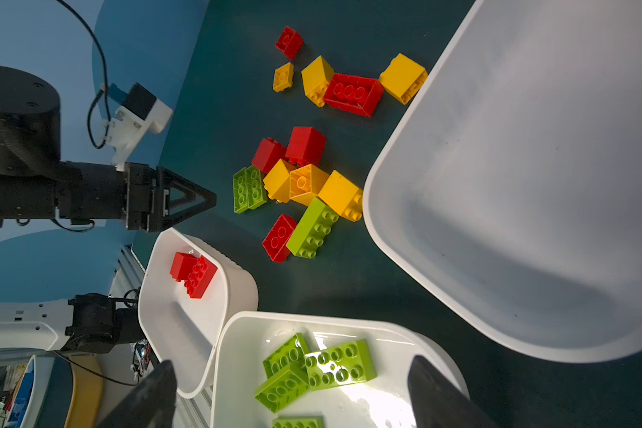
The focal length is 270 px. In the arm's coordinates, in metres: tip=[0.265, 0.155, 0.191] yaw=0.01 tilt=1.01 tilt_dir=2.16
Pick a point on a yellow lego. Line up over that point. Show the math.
Yellow lego: at (404, 77)
Spot straight below the gripper: (424, 337)
Error right in the picture ~ 0.022 m (as if seen from straight overhead; perspective puts the point's pixel left of the landing spot)
Error up in the picture ~ 0.229 m
Picture right, in the arm's axes = (cos(yaw), sin(yaw)) = (cos(0.01), sin(0.01)) = (1.000, 0.010)
Picture up, in the arm's axes = (-sin(yaw), cos(yaw)) = (-0.010, 1.000)
Move = error right * picture right + error up * picture up = 0.022 * (1.000, 0.010) + 0.229 * (-0.010, 1.000) = (0.020, 0.229) m
New position = tip + move = (0.265, 0.155) + (0.020, 0.229) = (0.285, 0.384) m
Distance to move = sqrt(0.020**2 + 0.229**2) = 0.230 m
Lined up before the move (within 0.02 m)? 0.230 >= 0.02, so no
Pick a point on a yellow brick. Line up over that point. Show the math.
Yellow brick: at (341, 194)
Spot straight below the gripper: (424, 337)
Error right in the picture ~ -0.051 m
Error up in the picture ~ 0.126 m
Picture right, in the arm's axes = (cos(yaw), sin(yaw)) = (cos(0.01), sin(0.01)) = (1.000, 0.010)
Picture up, in the arm's axes = (-sin(yaw), cos(yaw)) = (-0.010, 1.000)
Move = error right * picture right + error up * picture up = -0.051 * (1.000, 0.010) + 0.126 * (-0.010, 1.000) = (-0.052, 0.125) m
New position = tip + move = (0.265, 0.155) + (-0.052, 0.125) = (0.213, 0.280) m
Distance to move = sqrt((-0.052)**2 + 0.125**2) = 0.135 m
Lined up before the move (within 0.02 m)? 0.135 >= 0.02, so no
